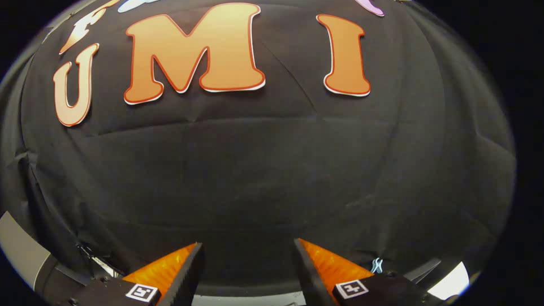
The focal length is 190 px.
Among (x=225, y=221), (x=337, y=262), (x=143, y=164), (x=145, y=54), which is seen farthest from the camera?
(x=225, y=221)

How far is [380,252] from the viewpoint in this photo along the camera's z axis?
28.81 inches

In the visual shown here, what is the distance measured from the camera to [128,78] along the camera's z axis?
0.357 m

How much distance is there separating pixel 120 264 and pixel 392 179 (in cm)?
144.1

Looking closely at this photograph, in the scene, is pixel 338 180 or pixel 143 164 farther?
pixel 338 180

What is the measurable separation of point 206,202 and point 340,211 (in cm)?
45.1

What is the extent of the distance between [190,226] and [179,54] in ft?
1.963

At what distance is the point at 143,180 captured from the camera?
460 mm

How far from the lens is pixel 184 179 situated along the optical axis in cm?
47.6

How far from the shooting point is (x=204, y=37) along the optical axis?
1.174ft

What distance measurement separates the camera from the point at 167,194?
0.484 metres

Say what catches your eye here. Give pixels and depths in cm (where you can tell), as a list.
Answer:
- booth wall (249,176): 49.7 cm
- grey flat strip (20,250)

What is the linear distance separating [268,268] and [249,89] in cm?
75.8

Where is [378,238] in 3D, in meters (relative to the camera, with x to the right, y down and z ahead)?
(0.523, 0.438, 0.684)

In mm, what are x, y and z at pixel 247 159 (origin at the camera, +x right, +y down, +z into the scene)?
(-62, 20, 481)

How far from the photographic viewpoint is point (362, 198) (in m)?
0.586

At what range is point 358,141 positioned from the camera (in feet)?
1.683

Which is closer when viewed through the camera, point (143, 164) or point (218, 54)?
point (218, 54)
